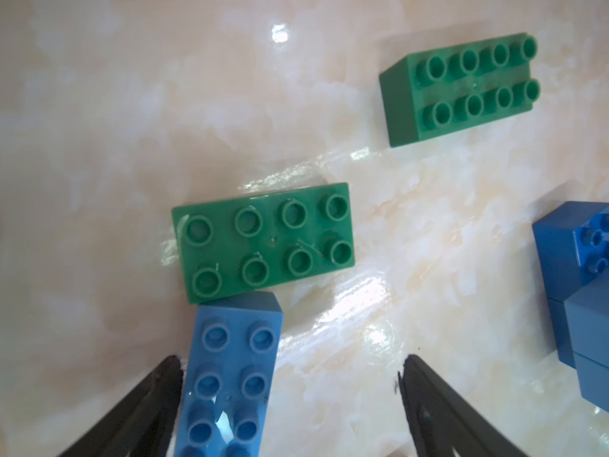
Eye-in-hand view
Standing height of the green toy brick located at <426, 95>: 2.4 centimeters
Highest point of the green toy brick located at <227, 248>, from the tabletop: 2.4 centimeters
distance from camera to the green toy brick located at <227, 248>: 8.9 centimeters
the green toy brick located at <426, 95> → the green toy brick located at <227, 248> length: 9.6 centimeters
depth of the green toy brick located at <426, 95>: 10.4 centimeters
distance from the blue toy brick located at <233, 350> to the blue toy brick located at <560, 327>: 20.3 centimeters
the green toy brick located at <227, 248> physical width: 3.1 centimeters
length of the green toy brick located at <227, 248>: 6.2 centimeters
